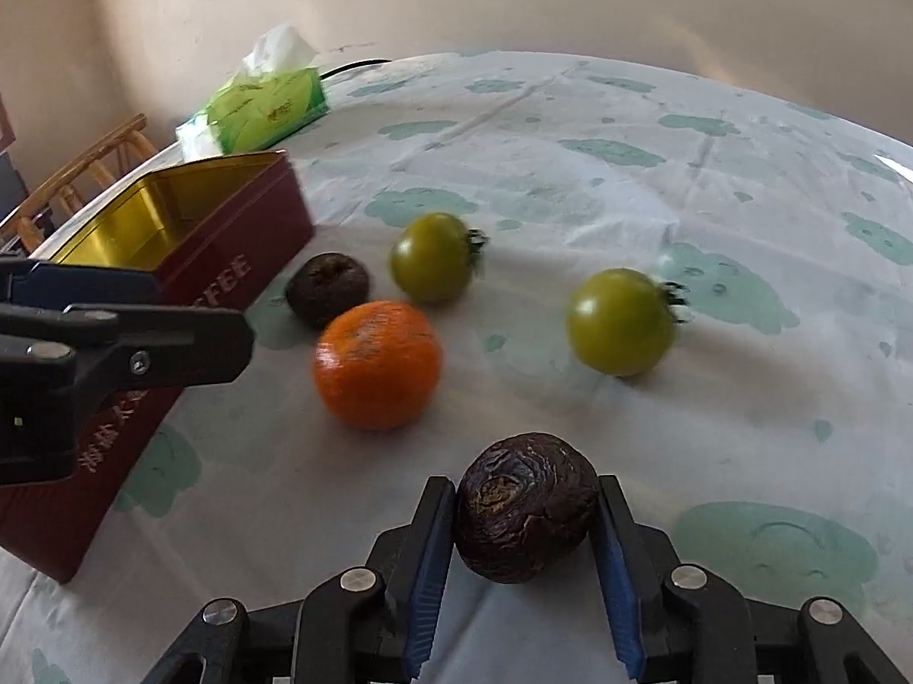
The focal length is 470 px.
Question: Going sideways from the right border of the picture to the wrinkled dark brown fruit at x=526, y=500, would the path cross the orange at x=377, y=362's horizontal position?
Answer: No

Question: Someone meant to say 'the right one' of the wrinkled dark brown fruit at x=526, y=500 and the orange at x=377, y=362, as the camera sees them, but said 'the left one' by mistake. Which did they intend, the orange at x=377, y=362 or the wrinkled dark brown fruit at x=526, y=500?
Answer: The wrinkled dark brown fruit

